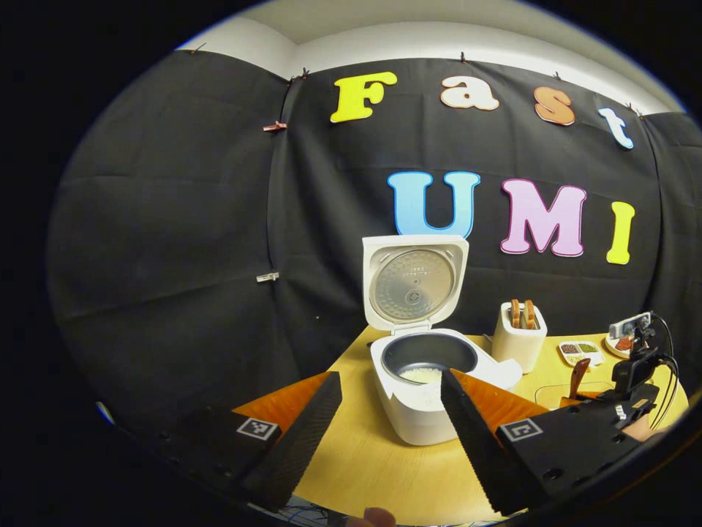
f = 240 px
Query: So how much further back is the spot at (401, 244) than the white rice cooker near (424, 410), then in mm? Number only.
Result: 184
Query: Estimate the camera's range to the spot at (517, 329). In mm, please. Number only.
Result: 456
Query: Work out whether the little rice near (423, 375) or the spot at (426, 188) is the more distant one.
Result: spot at (426, 188)
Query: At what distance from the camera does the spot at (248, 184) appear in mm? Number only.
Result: 821
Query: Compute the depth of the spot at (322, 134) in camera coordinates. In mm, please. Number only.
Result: 849
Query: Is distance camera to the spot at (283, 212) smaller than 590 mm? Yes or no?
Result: No
